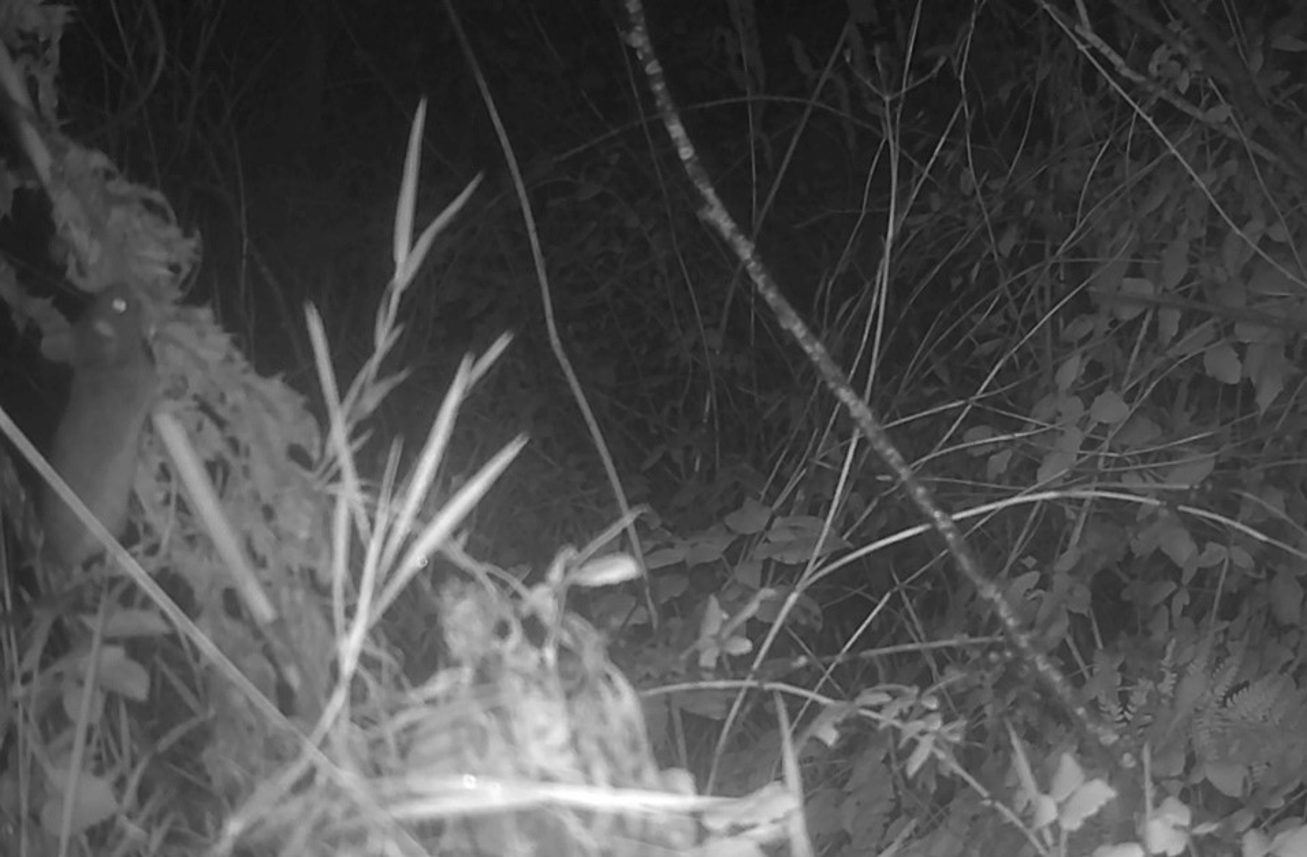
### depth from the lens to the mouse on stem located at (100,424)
0.528 m.

